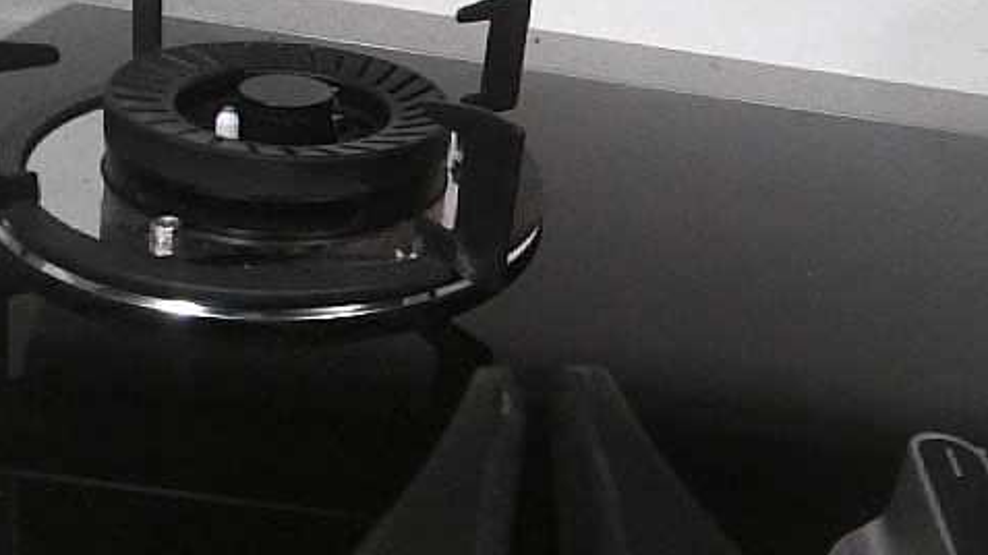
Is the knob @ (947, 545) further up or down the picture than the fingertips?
down
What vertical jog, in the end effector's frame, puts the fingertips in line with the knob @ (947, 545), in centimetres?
5.4cm down
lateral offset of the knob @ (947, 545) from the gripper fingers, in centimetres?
7.0cm right
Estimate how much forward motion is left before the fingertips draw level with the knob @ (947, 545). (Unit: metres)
about 0.044m
